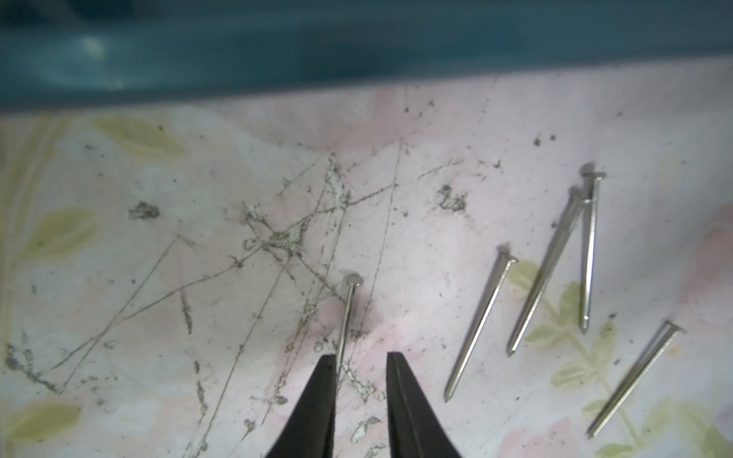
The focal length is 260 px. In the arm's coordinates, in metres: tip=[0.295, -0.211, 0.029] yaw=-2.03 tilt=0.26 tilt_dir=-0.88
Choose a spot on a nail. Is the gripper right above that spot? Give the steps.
Nail: at (505, 260)
Spot straight below the gripper: (358, 338)
Error right in the picture ≈ 0.062 m
Error up in the picture ≈ 0.032 m
Picture right, in the arm's axes = (cos(yaw), sin(yaw)) = (cos(-2.03), sin(-2.03)) = (-0.443, -0.896)
Picture up, in the arm's axes = (-sin(yaw), cos(yaw)) = (0.896, -0.443)
Move = error right × picture right + error up × picture up = 0.062 × (-0.443, -0.896) + 0.032 × (0.896, -0.443) = (0.001, -0.070) m
New position = tip + move = (0.295, -0.211) + (0.001, -0.070) = (0.296, -0.281) m
Distance to move = √(0.001² + (-0.070)²) = 0.070 m
Lined up (within 0.02 m)? 0.070 ≥ 0.02, so no
